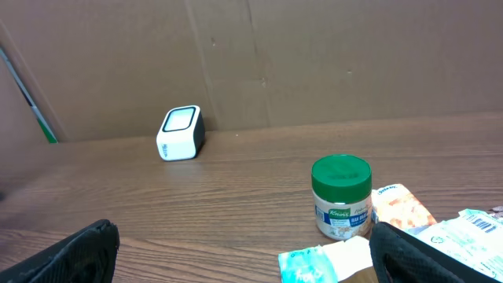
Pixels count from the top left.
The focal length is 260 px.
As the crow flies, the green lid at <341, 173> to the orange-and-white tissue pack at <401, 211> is 8.7cm.
